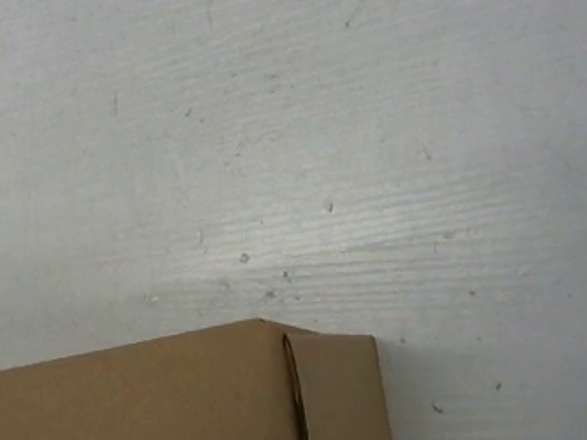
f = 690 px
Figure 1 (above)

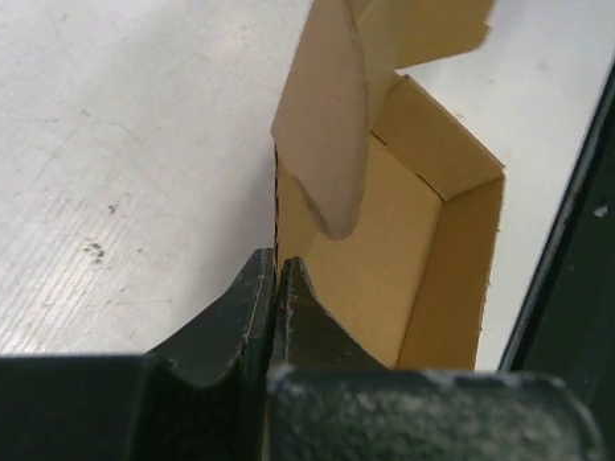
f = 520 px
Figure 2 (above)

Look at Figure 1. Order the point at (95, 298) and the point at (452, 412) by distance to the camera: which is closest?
Of the two, the point at (95, 298) and the point at (452, 412), the one nearest the camera is the point at (452, 412).

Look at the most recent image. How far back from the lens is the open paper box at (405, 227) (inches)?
The open paper box at (405, 227) has a depth from the camera of 13.3in.

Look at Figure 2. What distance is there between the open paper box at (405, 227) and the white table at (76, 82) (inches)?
The real-world distance between the open paper box at (405, 227) and the white table at (76, 82) is approximately 8.6in.

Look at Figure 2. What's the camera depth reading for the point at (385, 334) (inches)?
The camera is separated from the point at (385, 334) by 12.4in.

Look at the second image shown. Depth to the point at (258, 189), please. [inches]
The point at (258, 189) appears at a camera distance of 12.7in.

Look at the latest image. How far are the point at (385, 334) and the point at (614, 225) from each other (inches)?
The direct distance between the point at (385, 334) and the point at (614, 225) works out to 9.1in.

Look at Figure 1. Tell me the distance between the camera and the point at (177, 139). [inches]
The depth of the point at (177, 139) is 10.8in.

